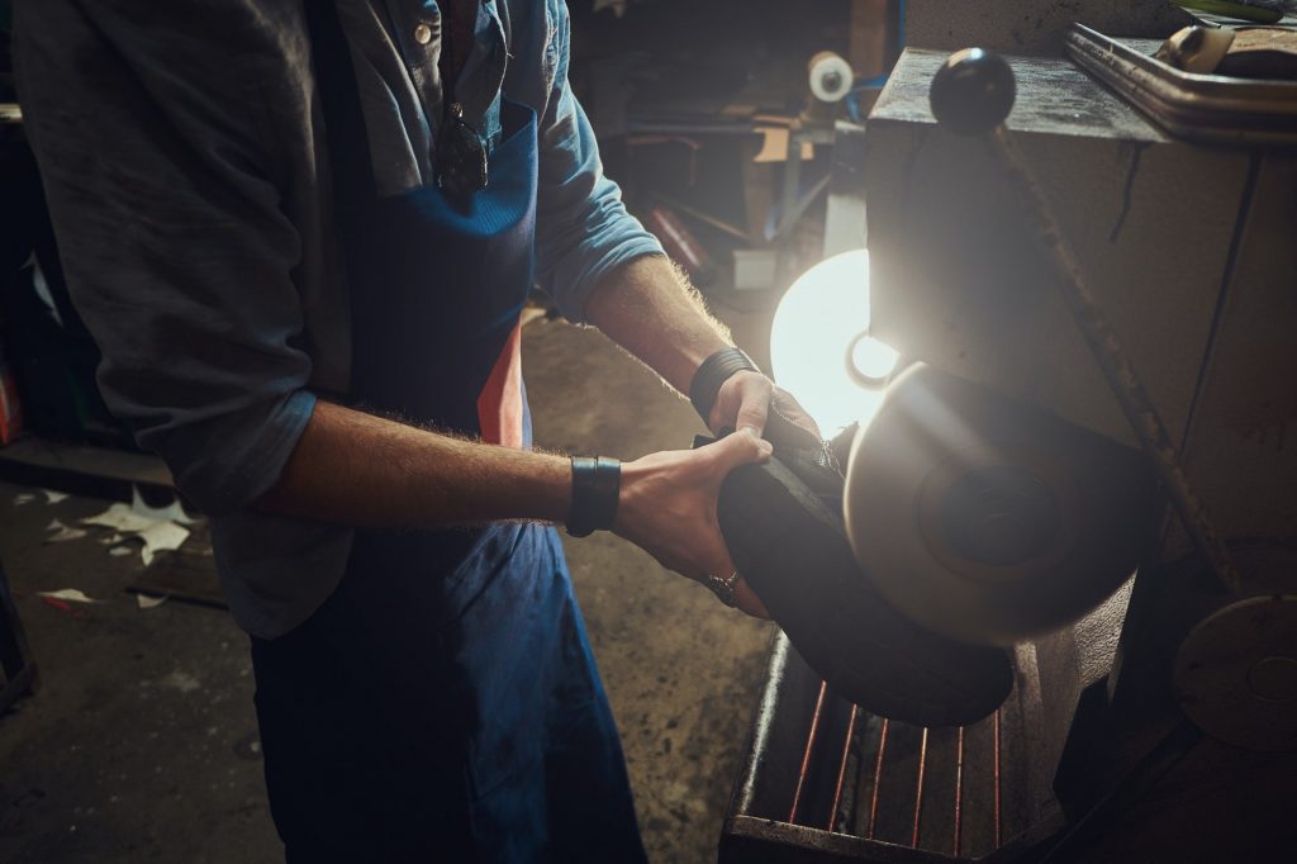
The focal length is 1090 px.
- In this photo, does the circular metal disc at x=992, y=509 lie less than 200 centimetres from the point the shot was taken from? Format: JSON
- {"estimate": true}
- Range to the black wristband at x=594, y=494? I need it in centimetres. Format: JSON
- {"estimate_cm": 92.6}
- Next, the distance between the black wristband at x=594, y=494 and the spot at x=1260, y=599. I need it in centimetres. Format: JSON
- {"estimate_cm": 49.5}
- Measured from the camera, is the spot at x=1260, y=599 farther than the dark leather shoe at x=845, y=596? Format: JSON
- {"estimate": false}
